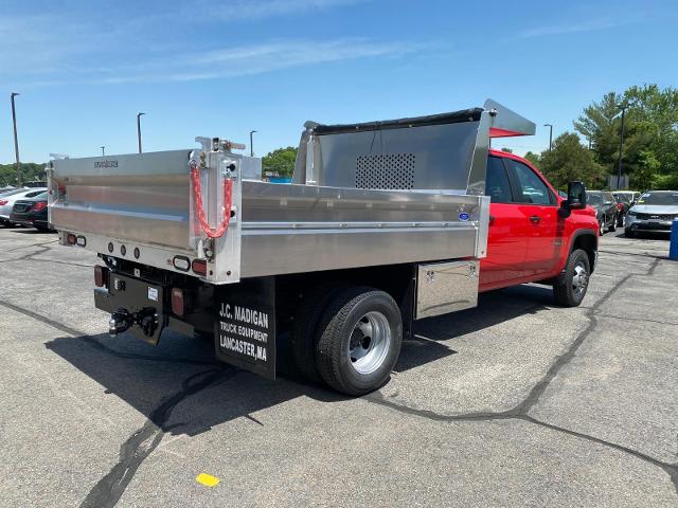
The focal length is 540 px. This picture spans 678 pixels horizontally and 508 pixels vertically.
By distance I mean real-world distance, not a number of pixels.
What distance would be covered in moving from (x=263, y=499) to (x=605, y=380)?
10.8 ft

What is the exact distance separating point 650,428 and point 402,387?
1.77 m

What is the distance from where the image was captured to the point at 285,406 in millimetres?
3928

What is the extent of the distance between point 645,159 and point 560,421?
5288 centimetres

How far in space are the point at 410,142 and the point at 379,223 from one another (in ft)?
6.39

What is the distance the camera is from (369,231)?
3.89m

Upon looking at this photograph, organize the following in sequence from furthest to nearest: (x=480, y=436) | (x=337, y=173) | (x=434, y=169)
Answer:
(x=337, y=173) > (x=434, y=169) > (x=480, y=436)

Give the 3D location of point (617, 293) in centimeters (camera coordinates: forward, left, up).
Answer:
(878, -452, -65)

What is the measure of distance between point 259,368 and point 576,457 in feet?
6.68

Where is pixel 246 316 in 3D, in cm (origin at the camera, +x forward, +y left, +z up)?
(355, 61, -41)

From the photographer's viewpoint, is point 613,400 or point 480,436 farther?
point 613,400

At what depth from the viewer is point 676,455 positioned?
3336 mm

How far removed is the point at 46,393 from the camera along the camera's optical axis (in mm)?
4098

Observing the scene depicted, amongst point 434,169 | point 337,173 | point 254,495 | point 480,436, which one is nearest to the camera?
point 254,495

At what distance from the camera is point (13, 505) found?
2.66m

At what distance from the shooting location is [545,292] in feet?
28.6

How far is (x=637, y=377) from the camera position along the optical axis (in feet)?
15.6

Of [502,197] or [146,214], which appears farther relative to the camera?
[502,197]

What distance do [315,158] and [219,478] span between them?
4351 millimetres

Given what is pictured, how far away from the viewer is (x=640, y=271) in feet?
37.8

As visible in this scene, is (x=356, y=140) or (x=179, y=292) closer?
(x=179, y=292)

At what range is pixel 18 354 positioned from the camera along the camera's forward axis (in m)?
5.00

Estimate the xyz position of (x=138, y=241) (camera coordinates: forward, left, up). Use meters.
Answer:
(3.68, 1.37, 0.08)
